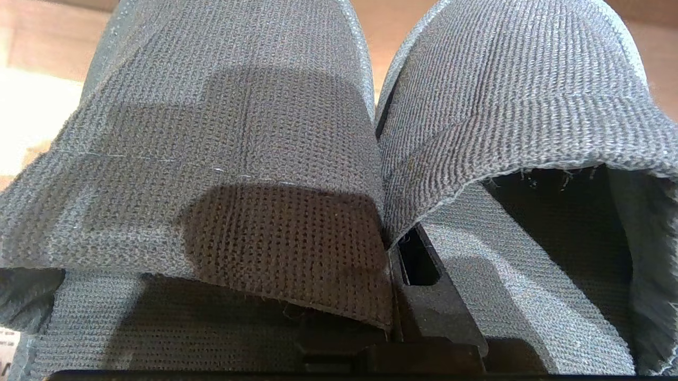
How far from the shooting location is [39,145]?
55.5cm
